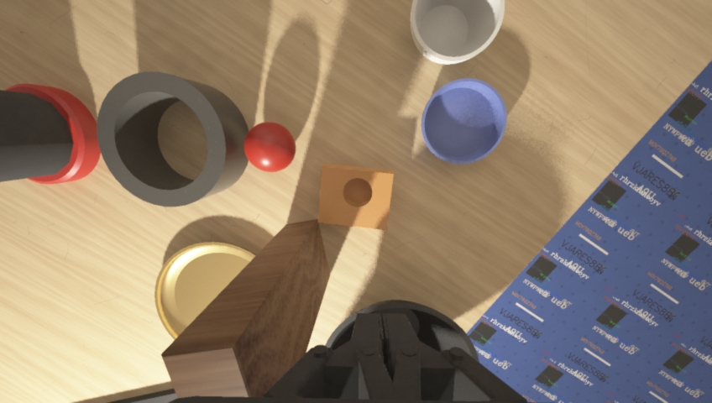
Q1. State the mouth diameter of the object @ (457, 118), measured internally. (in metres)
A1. 0.06

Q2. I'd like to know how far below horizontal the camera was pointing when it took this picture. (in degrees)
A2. 76

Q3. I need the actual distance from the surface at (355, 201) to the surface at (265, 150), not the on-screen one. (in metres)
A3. 0.09

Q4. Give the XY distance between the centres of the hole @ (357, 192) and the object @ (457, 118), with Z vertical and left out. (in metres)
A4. 0.11

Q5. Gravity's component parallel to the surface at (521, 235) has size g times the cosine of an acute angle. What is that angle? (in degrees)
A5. 90

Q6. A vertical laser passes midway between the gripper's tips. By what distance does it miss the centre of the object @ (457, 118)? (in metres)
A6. 0.11

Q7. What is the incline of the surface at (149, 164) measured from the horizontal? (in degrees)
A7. 90

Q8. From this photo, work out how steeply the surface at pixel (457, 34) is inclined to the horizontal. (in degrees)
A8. 0

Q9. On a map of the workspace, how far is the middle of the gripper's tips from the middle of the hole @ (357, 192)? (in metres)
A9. 0.04

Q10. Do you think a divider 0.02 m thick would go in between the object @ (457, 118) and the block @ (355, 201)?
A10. Yep

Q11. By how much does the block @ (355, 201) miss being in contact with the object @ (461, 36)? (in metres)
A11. 0.09

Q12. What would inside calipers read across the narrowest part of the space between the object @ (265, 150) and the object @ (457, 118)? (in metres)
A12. 0.11

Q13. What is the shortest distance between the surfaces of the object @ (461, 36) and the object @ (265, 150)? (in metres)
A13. 0.12

